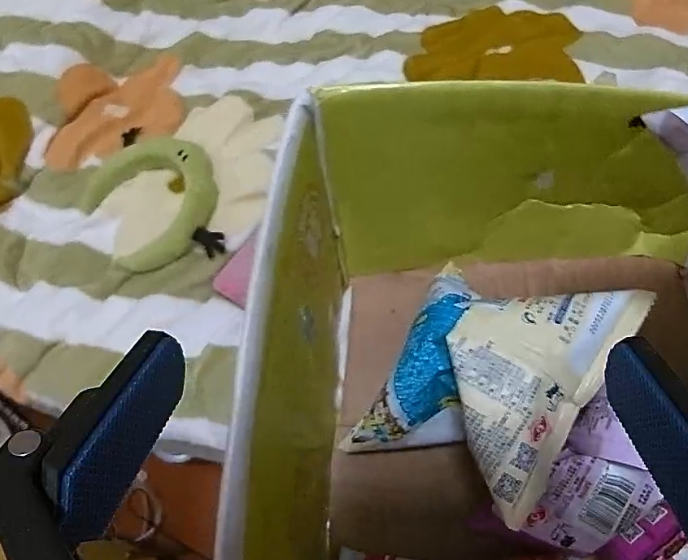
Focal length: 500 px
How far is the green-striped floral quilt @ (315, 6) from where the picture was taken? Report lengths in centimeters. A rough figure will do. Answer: 69 centimeters
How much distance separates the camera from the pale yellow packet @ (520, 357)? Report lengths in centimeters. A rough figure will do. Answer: 19 centimeters
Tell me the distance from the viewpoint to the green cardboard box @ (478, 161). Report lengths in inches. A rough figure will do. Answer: 9 inches
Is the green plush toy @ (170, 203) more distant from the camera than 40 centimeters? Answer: yes
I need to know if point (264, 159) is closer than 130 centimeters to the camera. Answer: yes
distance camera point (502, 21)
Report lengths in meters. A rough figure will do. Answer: 0.63 meters
